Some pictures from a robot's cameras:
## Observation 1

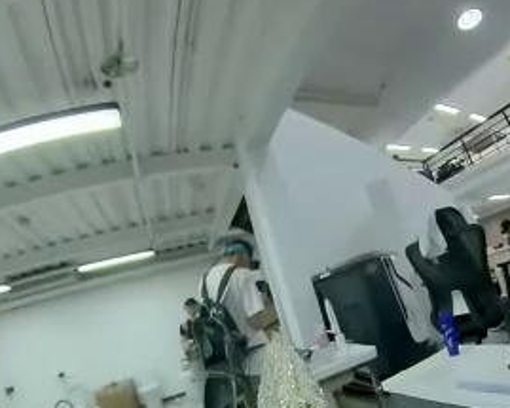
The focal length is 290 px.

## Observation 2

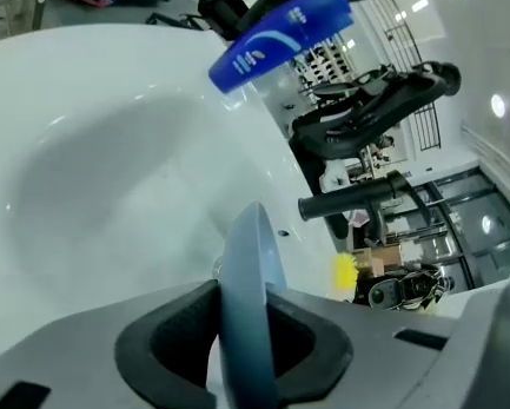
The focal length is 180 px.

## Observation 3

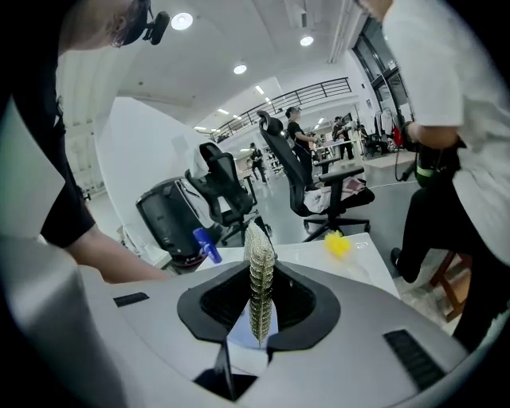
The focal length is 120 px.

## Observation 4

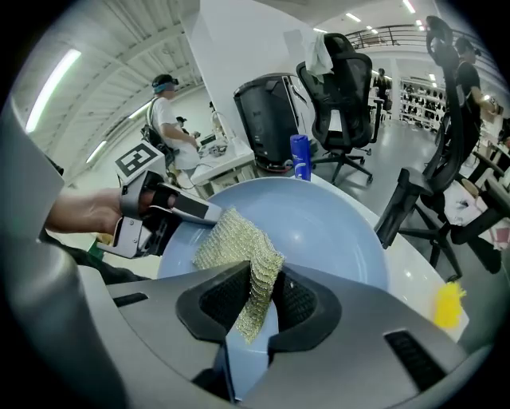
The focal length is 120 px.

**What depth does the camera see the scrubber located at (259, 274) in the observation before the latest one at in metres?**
0.09 m

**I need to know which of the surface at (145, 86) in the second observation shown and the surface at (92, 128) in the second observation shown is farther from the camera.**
The surface at (145, 86) in the second observation shown

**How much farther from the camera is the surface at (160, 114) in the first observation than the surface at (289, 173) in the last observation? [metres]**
1.07 m

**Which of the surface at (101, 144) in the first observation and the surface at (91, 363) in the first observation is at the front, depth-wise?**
The surface at (101, 144) in the first observation

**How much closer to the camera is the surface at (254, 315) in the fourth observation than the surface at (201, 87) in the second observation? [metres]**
0.09 m

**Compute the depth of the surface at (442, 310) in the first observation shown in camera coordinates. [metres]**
1.51 m

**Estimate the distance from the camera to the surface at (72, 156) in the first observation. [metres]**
2.52 m

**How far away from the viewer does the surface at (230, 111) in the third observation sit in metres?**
5.04 m

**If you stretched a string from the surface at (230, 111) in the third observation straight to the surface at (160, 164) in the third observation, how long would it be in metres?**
5.15 m

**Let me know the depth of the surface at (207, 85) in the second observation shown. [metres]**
0.19 m

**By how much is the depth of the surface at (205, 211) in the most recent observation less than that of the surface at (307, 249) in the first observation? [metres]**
2.37 m

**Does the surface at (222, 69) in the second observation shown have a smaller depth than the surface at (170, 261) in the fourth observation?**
No

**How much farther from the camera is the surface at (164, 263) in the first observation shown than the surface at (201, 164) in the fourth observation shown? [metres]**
3.97 m

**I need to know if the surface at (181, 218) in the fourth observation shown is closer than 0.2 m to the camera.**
Yes

